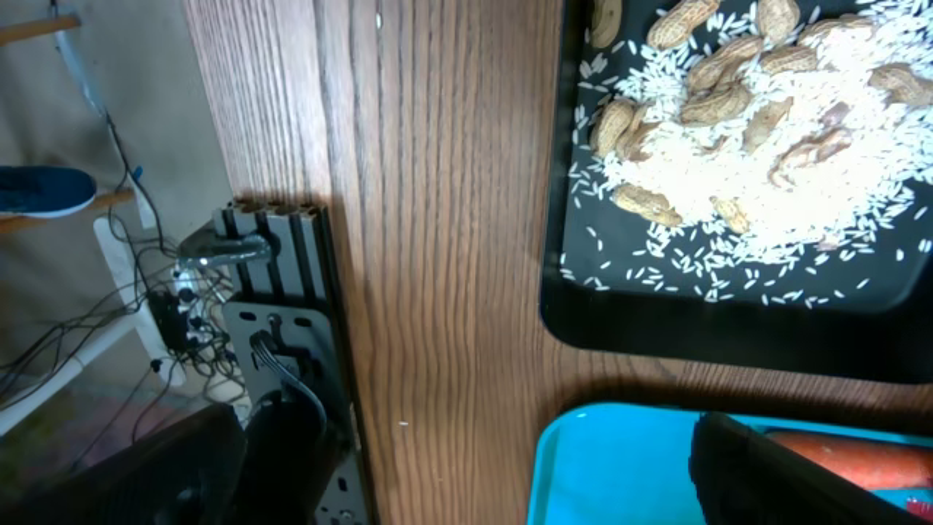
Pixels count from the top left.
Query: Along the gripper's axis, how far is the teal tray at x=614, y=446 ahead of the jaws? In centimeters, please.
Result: 15.4 cm
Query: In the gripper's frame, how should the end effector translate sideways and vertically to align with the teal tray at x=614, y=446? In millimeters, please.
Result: right 96 mm, down 171 mm
